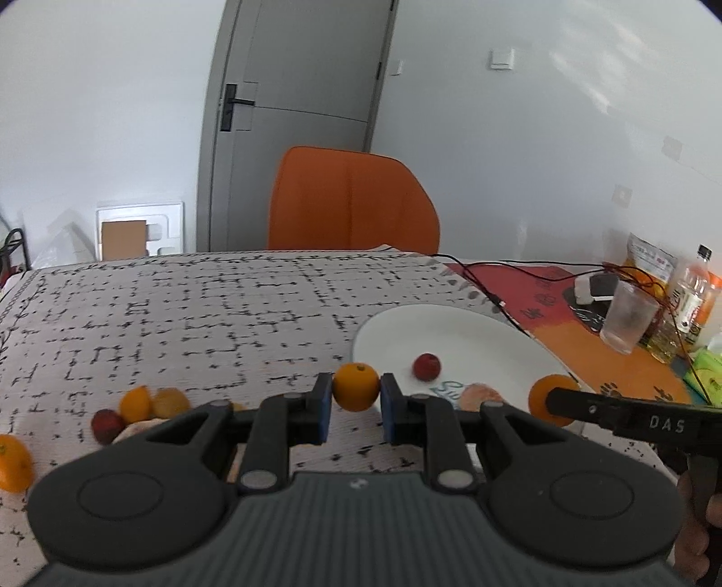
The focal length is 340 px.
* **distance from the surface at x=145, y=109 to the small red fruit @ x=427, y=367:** 1620 mm
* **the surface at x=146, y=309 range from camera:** 304 mm
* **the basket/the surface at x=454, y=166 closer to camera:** no basket in view
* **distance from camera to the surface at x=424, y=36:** 1186 mm
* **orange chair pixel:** x=352, y=203
